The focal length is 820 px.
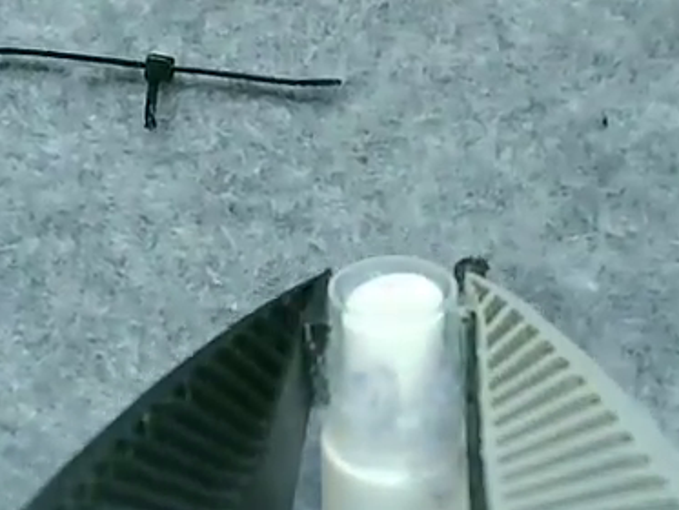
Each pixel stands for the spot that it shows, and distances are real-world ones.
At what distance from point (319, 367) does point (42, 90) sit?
0.08 meters

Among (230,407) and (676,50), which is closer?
(230,407)

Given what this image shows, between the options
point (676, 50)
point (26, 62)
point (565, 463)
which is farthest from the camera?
point (26, 62)

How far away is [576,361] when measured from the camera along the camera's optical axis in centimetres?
10.8

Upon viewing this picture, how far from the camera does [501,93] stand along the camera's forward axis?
5.68 inches

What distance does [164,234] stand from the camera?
0.535 ft

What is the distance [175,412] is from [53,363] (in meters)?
0.08

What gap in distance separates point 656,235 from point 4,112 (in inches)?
5.01

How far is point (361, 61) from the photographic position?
14.9 cm

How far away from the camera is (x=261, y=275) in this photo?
0.526 feet

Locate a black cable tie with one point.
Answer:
(152, 73)

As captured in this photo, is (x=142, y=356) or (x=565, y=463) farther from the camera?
(x=142, y=356)

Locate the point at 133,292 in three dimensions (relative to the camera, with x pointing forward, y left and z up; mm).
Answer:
(167, 41, -7)

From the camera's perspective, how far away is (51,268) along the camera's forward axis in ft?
0.56

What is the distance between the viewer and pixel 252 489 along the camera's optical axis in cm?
9.6

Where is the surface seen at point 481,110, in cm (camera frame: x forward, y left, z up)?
(14.6, -2.6, 2.6)

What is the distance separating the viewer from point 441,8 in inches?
5.66

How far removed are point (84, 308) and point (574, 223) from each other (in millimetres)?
98
